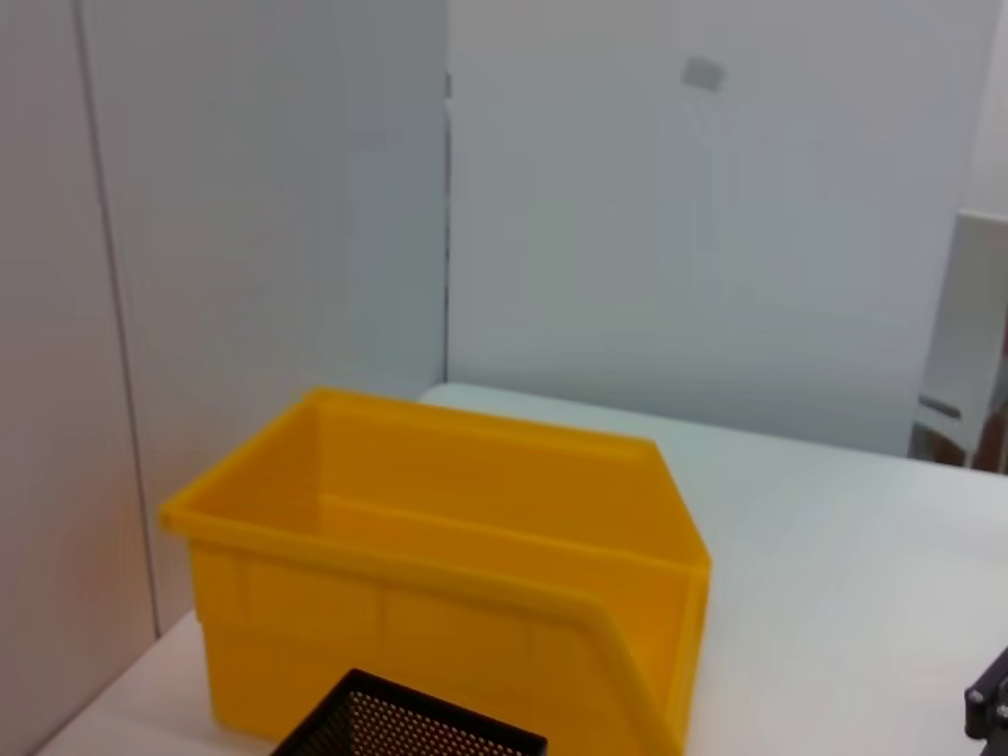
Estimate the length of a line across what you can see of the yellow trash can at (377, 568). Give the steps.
Real span ≈ 23.8 cm
Edge pixels: (191, 557), (705, 589)
Apparent span = sqrt((705 - 191)^2 + (589 - 557)^2) = 515 px
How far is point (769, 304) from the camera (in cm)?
79.2
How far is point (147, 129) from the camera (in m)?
0.43
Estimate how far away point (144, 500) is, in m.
0.48
